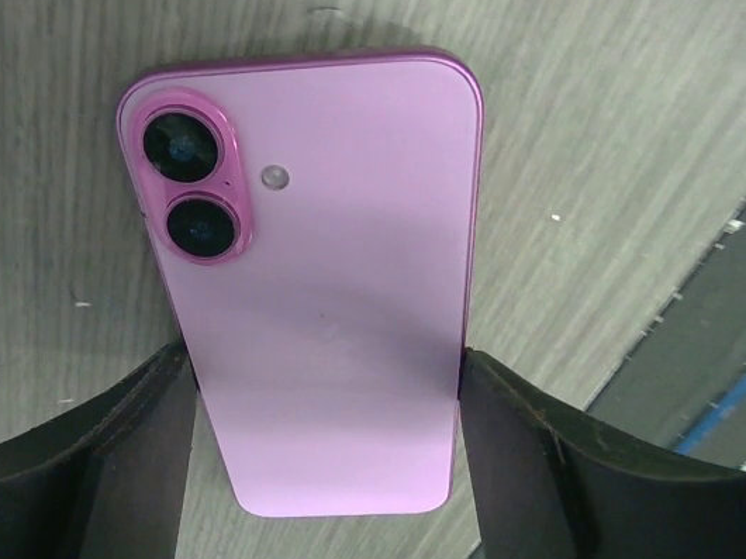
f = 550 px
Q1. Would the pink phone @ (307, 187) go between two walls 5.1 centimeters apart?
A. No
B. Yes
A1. A. No

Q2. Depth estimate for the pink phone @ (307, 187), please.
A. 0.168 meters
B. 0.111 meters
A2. B. 0.111 meters

